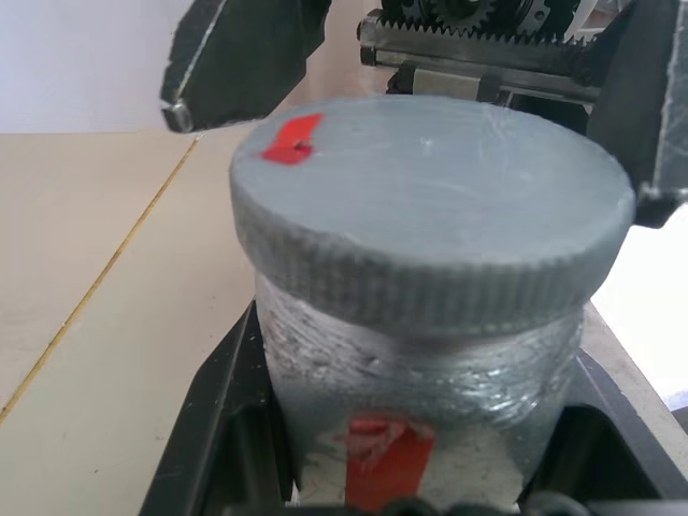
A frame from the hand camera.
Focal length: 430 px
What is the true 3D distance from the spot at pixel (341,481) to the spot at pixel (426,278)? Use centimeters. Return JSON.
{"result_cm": 3.4}
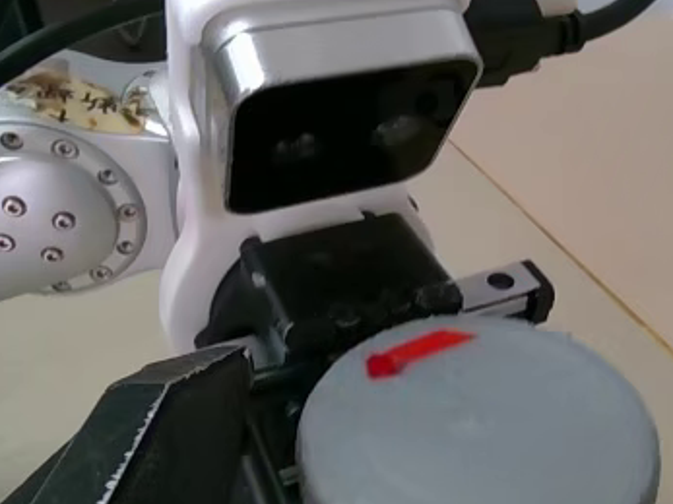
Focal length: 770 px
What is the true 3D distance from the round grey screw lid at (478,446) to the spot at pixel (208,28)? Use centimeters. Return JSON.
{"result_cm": 7.0}
